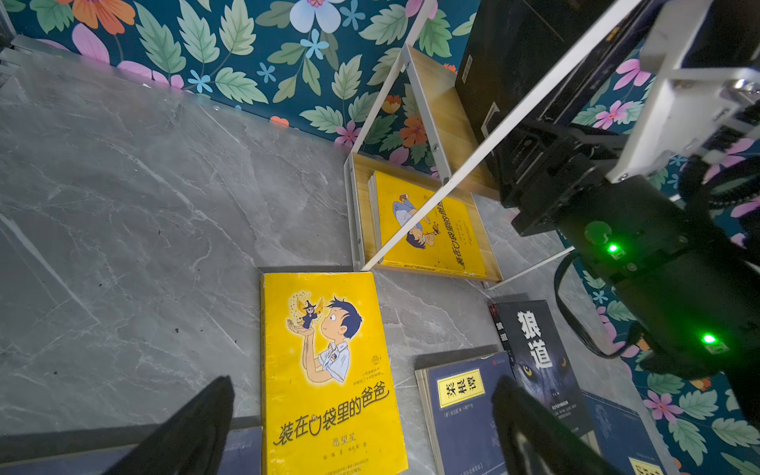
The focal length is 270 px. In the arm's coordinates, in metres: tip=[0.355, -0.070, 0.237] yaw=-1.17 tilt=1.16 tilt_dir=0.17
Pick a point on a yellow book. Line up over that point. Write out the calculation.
Yellow book: at (328, 393)
Going straight down, the gripper lands at: (256, 432)
Gap right in the image ≈ 0.066 m
Gap up in the image ≈ 0.034 m
Image right, in the arm's axes = (cos(yaw), sin(yaw)) = (cos(-1.17), sin(-1.17)) = (0.390, -0.921)
Image up, in the arm's axes = (-sin(yaw), cos(yaw)) = (0.921, 0.390)
Move = gap right × image right + gap up × image up = 0.066 × (0.390, -0.921) + 0.034 × (0.921, 0.390) = (0.057, -0.048) m
Goal = tip + move = (0.355, -0.070) + (0.057, -0.048) = (0.412, -0.118) m
Length of the move = √(0.057² + (-0.048)²) = 0.075 m
Lined up before the move (within 0.02 m)? 0.075 ≥ 0.02, so no
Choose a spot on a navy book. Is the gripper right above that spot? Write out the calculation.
Navy book: at (457, 386)
Going straight down, the gripper lands at: (256, 432)
Gap right in the image ≈ 0.249 m
Gap up in the image ≈ 0.049 m
Image right, in the arm's axes = (cos(yaw), sin(yaw)) = (cos(-1.17), sin(-1.17)) = (0.390, -0.921)
Image up, in the arm's axes = (-sin(yaw), cos(yaw)) = (0.921, 0.390)
Move = gap right × image right + gap up × image up = 0.249 × (0.390, -0.921) + 0.049 × (0.921, 0.390) = (0.142, -0.210) m
Goal = tip + move = (0.355, -0.070) + (0.142, -0.210) = (0.497, -0.280) m
Length of the move = √(0.142² + (-0.210)²) = 0.254 m
Lined up (within 0.02 m)? 0.254 ≥ 0.02, so no
